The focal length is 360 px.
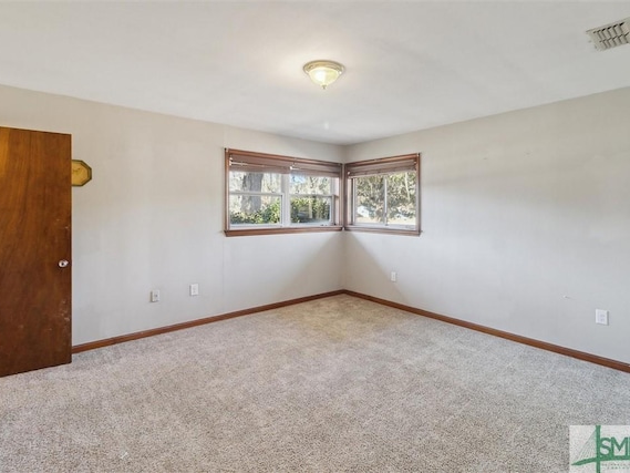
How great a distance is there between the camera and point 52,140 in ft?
9.93

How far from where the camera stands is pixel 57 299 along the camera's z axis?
10.2ft

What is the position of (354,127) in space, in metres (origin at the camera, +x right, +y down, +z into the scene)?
(0.49, -1.32, 4.35)

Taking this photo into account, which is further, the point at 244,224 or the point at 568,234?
the point at 244,224

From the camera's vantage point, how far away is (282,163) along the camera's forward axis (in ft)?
15.8

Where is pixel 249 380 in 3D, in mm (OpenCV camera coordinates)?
(-500, 1108, 2782)

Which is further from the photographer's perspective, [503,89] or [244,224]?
[244,224]

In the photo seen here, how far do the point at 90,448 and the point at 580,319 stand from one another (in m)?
3.82

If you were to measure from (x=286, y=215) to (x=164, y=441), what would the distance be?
3278 mm

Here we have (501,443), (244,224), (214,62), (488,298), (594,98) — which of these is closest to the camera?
(501,443)

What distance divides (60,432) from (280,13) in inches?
105

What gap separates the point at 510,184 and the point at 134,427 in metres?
3.78

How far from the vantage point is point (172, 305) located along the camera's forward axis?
3.97 metres

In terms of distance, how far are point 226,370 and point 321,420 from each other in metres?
1.05

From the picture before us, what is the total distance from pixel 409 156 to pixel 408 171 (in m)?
0.19

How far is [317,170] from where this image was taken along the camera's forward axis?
522cm

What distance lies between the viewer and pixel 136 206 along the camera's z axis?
369cm

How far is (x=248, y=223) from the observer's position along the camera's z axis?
184 inches

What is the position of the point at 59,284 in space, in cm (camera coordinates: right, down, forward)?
(-215, 40, 310)

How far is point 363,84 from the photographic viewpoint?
2.89m

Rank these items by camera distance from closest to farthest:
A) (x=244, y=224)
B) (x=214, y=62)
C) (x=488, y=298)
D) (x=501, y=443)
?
1. (x=501, y=443)
2. (x=214, y=62)
3. (x=488, y=298)
4. (x=244, y=224)

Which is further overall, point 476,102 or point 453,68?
point 476,102

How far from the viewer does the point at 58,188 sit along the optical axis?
307 cm
